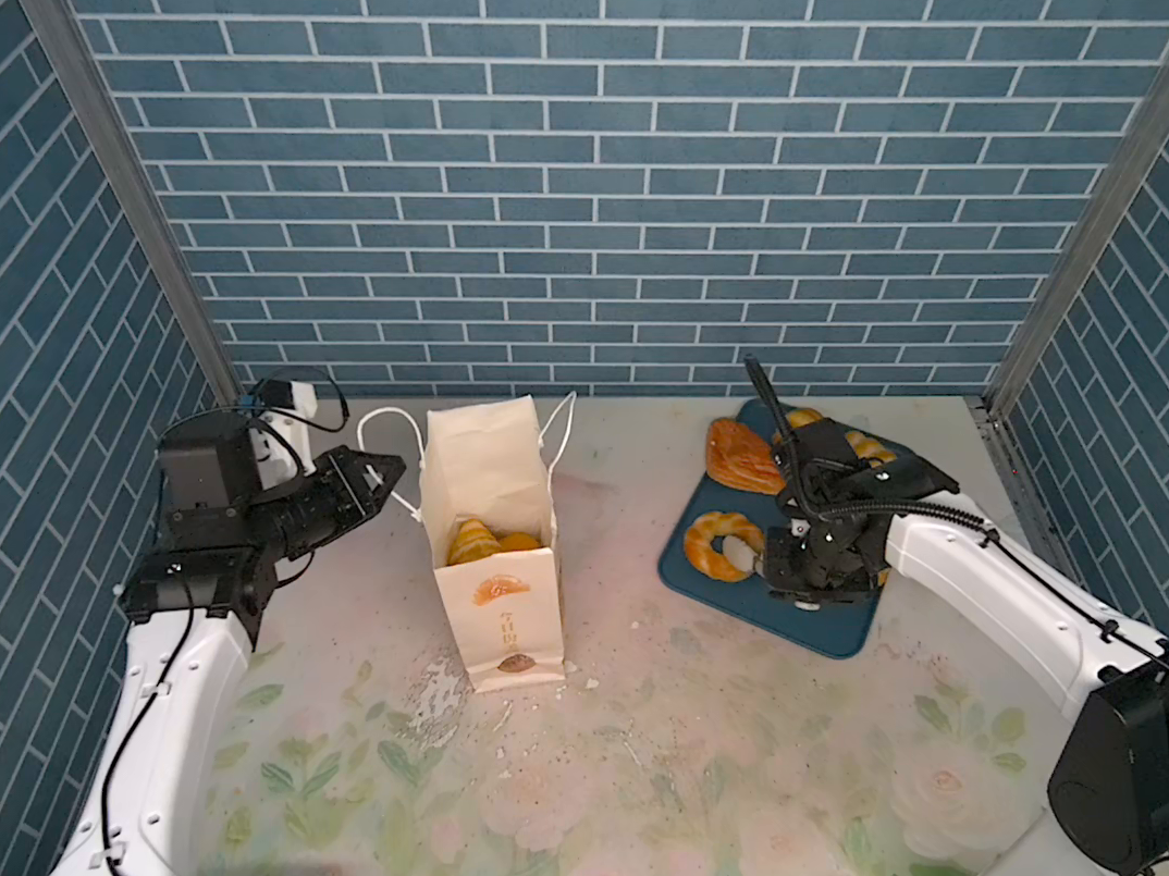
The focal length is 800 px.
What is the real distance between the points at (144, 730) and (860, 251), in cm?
99.0
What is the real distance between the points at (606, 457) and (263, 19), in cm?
67.9
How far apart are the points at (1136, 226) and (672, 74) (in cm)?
60.7
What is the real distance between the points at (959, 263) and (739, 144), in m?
0.368
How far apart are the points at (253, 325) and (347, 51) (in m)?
0.448
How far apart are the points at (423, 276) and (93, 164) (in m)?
0.404
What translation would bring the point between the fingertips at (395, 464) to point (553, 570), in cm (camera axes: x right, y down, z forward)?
15.2, 10.2, -0.6
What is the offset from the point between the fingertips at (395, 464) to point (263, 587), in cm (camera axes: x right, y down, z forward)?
-4.7, 9.0, -19.8
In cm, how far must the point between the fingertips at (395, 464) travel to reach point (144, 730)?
35.6
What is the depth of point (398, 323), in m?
1.184
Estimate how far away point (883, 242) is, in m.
1.067
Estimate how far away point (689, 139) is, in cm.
96.2
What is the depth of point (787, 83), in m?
0.913
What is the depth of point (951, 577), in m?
0.568
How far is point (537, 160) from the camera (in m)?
0.980
